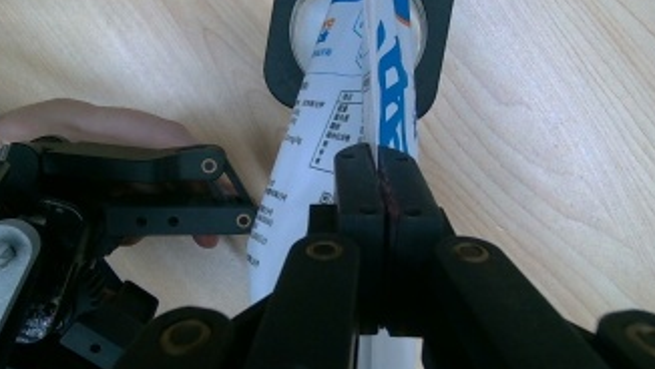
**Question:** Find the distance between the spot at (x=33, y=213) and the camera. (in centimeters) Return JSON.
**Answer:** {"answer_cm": 13.9}

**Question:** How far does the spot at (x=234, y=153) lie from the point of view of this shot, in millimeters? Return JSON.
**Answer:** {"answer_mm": 269}

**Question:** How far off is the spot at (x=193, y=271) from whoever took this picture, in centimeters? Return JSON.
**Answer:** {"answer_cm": 27.8}

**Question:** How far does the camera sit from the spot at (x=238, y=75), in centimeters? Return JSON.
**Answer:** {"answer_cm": 26.3}

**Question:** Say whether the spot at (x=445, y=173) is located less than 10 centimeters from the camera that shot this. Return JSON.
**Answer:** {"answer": false}

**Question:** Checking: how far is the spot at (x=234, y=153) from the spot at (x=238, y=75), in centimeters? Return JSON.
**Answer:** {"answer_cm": 4.8}

